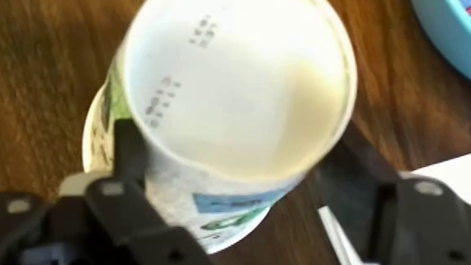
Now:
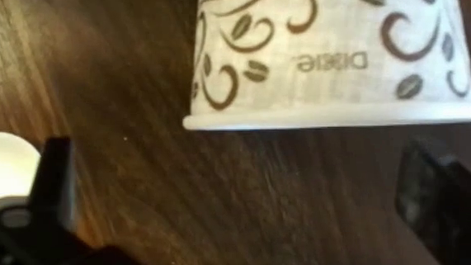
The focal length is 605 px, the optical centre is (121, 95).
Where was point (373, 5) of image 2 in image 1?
moved
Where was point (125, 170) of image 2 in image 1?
out of view
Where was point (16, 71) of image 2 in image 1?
out of view
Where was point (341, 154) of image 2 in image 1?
out of view
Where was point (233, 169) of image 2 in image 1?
out of view
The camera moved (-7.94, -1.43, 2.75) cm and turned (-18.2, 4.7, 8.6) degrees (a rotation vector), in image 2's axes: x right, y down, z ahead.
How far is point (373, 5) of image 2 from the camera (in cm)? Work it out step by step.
Same point in image 1: it moved, so can't triangulate
Depth by eye ≈ 15.1 cm
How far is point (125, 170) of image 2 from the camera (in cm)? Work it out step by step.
Same point in image 1: out of view, so can't triangulate
Depth by eye ≈ 22.8 cm
